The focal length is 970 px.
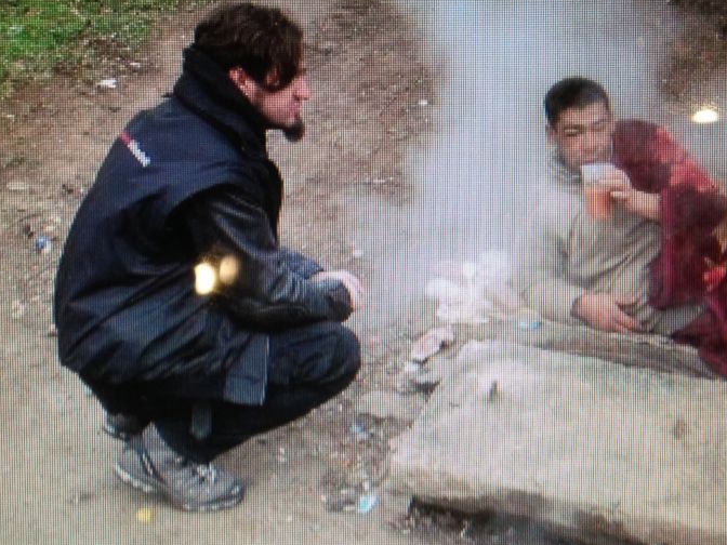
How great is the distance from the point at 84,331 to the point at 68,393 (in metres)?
1.01

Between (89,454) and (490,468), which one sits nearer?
(490,468)

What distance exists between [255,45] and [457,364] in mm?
1281

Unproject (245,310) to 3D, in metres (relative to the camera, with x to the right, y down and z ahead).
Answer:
(-0.31, 0.10, 2.56)

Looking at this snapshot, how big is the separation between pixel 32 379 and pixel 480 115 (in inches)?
107

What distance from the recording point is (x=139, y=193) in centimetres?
236

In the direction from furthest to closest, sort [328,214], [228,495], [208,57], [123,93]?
[123,93] → [328,214] → [228,495] → [208,57]

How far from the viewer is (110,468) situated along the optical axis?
309cm

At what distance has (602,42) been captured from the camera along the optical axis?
591 centimetres

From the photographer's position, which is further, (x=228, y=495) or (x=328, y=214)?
(x=328, y=214)

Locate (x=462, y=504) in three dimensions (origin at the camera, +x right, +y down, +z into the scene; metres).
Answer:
(0.28, 0.65, 2.71)

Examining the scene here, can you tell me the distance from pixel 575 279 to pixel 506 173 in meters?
1.03

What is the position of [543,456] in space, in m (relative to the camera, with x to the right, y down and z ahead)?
(0.50, 0.51, 2.71)

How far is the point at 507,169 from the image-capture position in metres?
4.57

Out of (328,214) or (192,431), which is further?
(328,214)

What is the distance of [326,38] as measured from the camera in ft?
21.1

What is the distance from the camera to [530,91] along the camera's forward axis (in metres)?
5.22

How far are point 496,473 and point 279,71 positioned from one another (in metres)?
1.22

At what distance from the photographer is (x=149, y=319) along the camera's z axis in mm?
2478

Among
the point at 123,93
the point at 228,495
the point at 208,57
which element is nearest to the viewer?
the point at 208,57

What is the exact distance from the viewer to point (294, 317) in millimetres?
2621

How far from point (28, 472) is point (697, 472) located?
201cm

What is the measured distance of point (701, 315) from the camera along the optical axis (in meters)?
3.38
